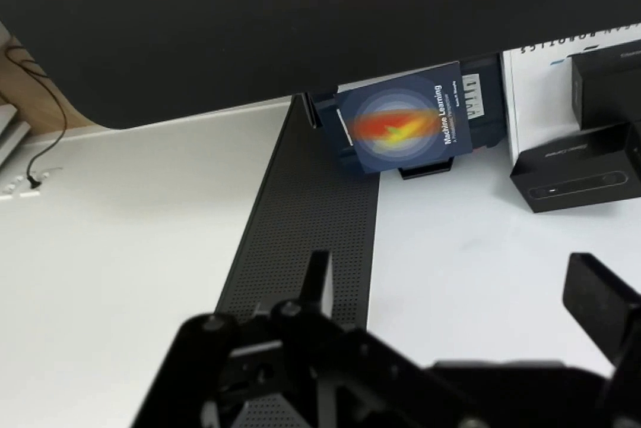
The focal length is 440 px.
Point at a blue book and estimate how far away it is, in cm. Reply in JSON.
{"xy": [403, 113], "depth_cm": 84.1}
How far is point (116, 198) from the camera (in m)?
1.25
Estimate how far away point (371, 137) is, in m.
0.89
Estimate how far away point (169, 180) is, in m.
1.25
